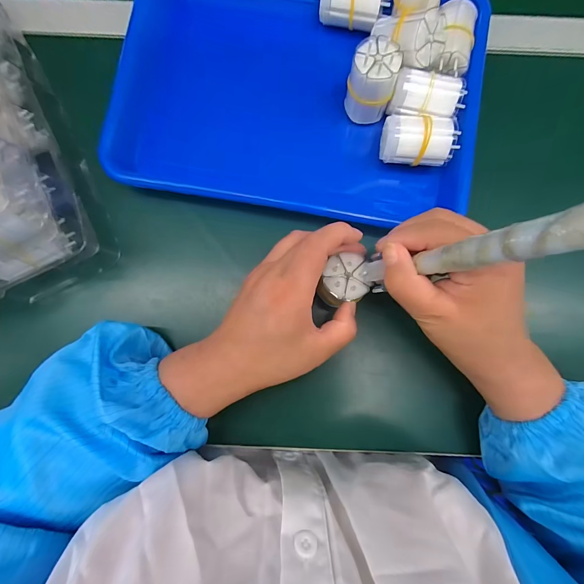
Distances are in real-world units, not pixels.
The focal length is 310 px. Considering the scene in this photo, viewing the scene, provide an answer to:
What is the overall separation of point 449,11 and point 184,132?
0.871ft

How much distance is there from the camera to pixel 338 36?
317 mm

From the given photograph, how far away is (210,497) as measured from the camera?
186 millimetres

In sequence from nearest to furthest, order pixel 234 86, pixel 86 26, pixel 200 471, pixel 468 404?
pixel 200 471 < pixel 468 404 < pixel 234 86 < pixel 86 26

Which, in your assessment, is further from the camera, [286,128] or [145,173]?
[286,128]

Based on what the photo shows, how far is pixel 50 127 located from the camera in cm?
30.4

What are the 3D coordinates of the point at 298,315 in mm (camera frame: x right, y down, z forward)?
(5, 15, 205)

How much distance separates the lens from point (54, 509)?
8.14 inches

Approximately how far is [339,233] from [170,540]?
0.651 ft

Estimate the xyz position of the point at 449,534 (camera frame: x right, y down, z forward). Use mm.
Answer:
(85, 131, 166)

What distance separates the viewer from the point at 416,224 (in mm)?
207

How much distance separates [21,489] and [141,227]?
0.22 meters

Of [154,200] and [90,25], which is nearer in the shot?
[154,200]

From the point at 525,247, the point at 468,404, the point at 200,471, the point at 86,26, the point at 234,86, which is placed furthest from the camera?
the point at 86,26

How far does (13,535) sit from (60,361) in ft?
0.35

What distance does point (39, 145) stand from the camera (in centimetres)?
29.2

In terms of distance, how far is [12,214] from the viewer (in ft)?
0.76

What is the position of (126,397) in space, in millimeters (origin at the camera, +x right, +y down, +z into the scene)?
(-113, 72, 214)

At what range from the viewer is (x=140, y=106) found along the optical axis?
0.29 m

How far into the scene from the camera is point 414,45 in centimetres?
25.9

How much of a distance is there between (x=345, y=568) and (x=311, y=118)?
367 millimetres

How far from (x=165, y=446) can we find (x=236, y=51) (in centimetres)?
35.1

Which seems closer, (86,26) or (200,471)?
(200,471)
